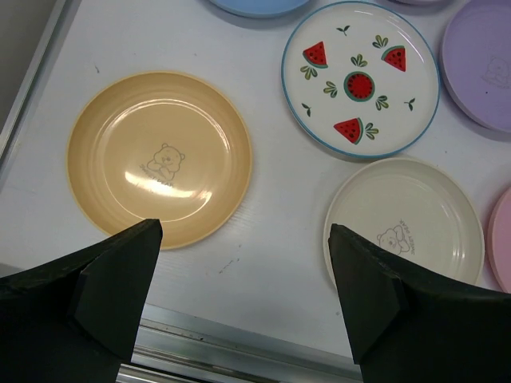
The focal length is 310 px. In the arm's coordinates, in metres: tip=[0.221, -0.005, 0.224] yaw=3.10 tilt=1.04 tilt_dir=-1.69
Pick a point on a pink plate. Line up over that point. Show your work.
Pink plate: at (499, 238)
Going straight down, the gripper lands at: (226, 237)
Error right in the image ≈ 0.344 m
Error up in the image ≈ 0.000 m
Image right, in the arm's axes = (cos(yaw), sin(yaw)) = (cos(3.10), sin(3.10)) = (-0.999, 0.042)
Image up, in the arm's axes = (-sin(yaw), cos(yaw)) = (-0.042, -0.999)
Move = error right · image right + error up · image up = 0.344 · (-0.999, 0.042) + 0.000 · (-0.042, -0.999) = (-0.344, 0.014) m
Goal = tip + move = (0.221, -0.005) + (-0.344, 0.014) = (-0.123, 0.009) m
Distance to move = √((-0.344)² + 0.014²) = 0.344 m
Lined up already (within 0.02 m)? 0.344 ≥ 0.02, so no
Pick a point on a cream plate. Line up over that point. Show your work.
Cream plate: at (400, 203)
Going straight down, the gripper lands at: (226, 237)
Error right in the image ≈ 0.212 m
Error up in the image ≈ 0.044 m
Image right, in the arm's axes = (cos(yaw), sin(yaw)) = (cos(3.10), sin(3.10)) = (-0.999, 0.042)
Image up, in the arm's axes = (-sin(yaw), cos(yaw)) = (-0.042, -0.999)
Move = error right · image right + error up · image up = 0.212 · (-0.999, 0.042) + 0.044 · (-0.042, -0.999) = (-0.214, -0.035) m
Goal = tip + move = (0.221, -0.005) + (-0.214, -0.035) = (0.007, -0.040) m
Distance to move = √((-0.214)² + (-0.035)²) = 0.217 m
Lined up already (within 0.02 m)? 0.217 ≥ 0.02, so no
